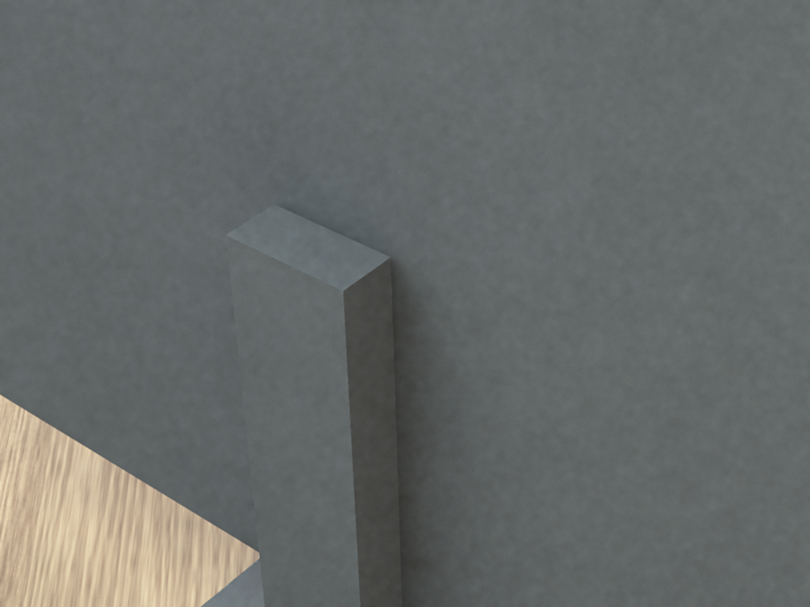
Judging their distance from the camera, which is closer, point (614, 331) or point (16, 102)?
point (614, 331)

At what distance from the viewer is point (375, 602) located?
2.116 ft

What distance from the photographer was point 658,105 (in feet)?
1.492

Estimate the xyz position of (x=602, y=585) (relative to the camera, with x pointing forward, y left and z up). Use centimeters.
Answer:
(57.5, -7.0, -10.0)

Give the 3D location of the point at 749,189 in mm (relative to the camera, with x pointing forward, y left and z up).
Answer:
(448, -95, 32)

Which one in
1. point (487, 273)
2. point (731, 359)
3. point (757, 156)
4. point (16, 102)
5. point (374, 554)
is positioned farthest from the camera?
point (16, 102)

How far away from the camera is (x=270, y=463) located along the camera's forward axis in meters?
0.628

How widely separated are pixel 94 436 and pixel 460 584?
0.223 metres

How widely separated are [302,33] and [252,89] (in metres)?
0.039

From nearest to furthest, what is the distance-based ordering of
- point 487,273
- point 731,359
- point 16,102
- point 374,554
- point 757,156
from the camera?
1. point 757,156
2. point 731,359
3. point 487,273
4. point 374,554
5. point 16,102

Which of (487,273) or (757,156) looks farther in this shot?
(487,273)

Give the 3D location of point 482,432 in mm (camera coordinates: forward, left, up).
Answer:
(577, -28, -46)

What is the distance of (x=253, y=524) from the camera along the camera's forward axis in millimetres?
713

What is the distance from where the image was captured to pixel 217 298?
0.646 meters

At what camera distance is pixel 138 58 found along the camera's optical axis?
0.603 meters

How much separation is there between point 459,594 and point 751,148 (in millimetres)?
260

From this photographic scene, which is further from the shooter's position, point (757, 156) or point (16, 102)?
point (16, 102)

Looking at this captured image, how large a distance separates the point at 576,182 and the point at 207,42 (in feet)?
0.513

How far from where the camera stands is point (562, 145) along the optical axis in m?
0.486

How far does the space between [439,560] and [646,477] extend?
12.8 cm

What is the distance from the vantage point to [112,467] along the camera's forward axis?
35.20 inches

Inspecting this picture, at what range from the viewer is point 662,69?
44.8 cm

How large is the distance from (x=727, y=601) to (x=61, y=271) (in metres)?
0.334
